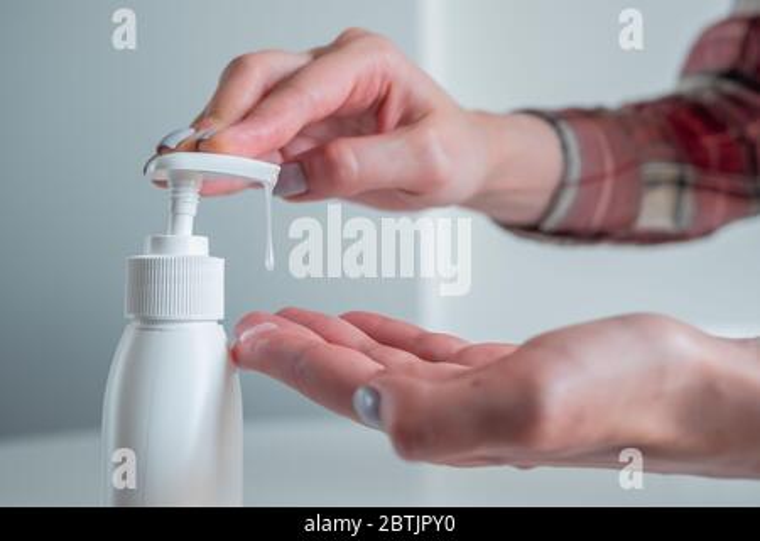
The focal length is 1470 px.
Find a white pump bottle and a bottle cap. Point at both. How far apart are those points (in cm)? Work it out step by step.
White pump bottle: at (176, 359), depth ≈ 48.7 cm
Bottle cap: at (181, 251), depth ≈ 49.8 cm
Gap in the image plane ≈ 3.6 cm
Depth gap = 49.8 - 48.7 = 1.1 cm
Straight-line distance = √(gap in the image plane² + depth gap²) = √(3.6² + 1.1²) = 3.8 cm
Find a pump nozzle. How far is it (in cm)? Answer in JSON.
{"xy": [193, 180], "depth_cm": 49.8}
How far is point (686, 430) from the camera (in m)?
0.479
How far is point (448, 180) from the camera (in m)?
0.634
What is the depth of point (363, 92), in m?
0.630
